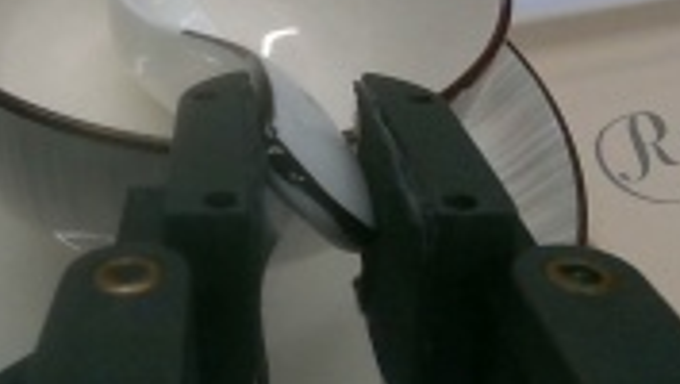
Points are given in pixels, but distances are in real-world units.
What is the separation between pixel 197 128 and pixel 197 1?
11.3cm

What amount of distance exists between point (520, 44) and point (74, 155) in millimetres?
174

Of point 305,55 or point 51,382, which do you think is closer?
point 51,382

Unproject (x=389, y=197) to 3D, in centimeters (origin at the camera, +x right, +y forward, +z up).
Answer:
(0.5, 8.8, 0.0)

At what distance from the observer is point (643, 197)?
226 millimetres

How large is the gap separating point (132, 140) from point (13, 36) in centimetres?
9.6

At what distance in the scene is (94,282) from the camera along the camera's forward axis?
69mm

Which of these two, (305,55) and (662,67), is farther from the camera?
(662,67)

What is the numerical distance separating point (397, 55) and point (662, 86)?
0.112m

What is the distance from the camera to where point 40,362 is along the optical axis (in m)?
0.060

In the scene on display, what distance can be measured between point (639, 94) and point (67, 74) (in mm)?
166

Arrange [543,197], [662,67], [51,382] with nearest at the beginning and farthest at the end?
[51,382] < [543,197] < [662,67]

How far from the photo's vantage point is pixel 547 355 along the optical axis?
0.221 feet

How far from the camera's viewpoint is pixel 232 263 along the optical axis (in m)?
0.077

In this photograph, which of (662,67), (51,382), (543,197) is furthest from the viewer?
(662,67)

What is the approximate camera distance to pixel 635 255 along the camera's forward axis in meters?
0.213

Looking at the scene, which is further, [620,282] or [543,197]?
[543,197]

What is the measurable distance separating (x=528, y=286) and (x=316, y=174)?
0.029 meters

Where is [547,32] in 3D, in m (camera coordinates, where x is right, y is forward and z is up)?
(0.062, 0.262, 0.049)

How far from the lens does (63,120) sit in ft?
0.342

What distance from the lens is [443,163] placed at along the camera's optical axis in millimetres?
87

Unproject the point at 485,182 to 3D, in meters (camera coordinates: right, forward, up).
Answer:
(0.014, 0.084, 0.001)

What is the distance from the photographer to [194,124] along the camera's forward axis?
0.304 ft
